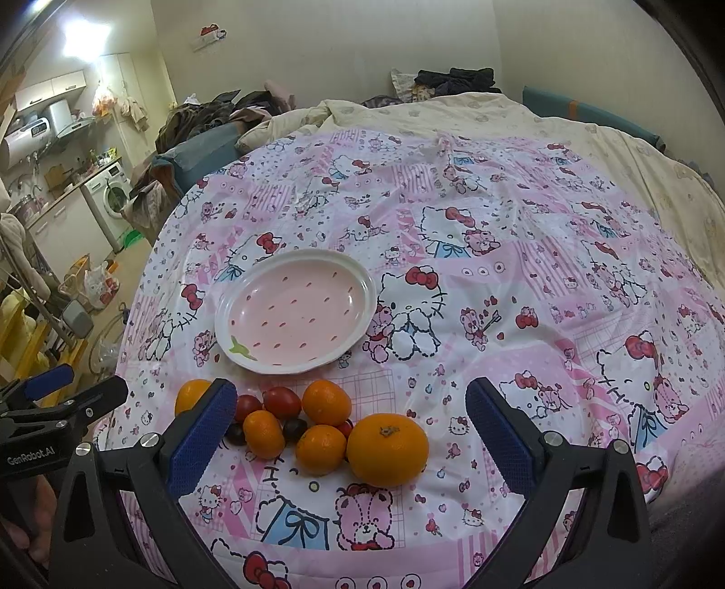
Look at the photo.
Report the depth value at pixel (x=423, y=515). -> 154 mm
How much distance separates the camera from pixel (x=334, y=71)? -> 1165 mm
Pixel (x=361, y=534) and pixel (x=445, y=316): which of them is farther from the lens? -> pixel (x=445, y=316)
